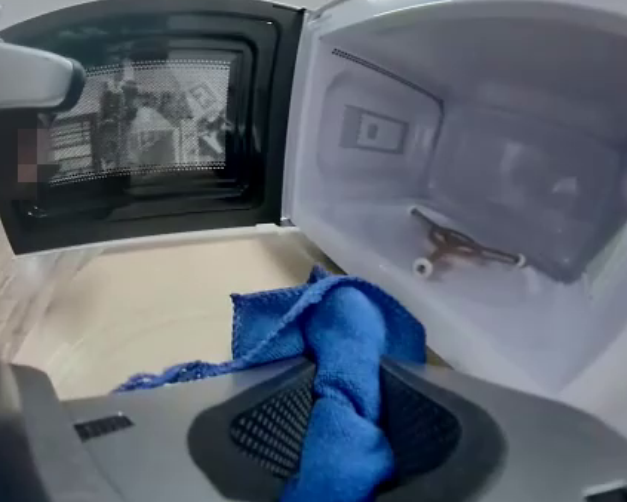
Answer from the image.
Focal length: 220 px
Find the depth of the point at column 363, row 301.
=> 10.1 cm
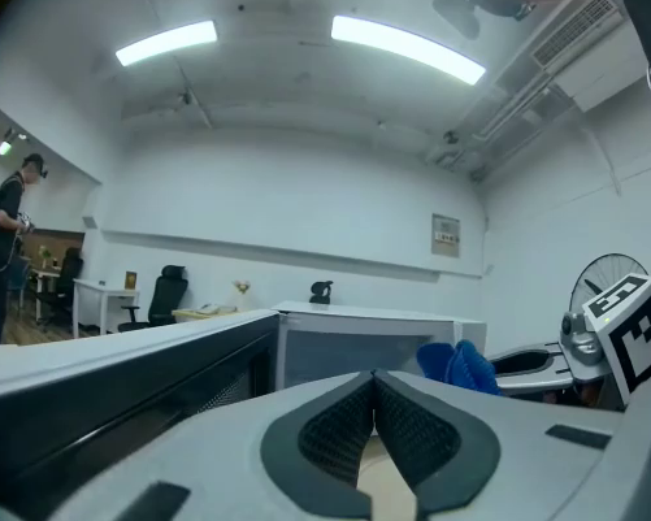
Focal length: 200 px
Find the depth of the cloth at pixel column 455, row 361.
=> 12.8 cm
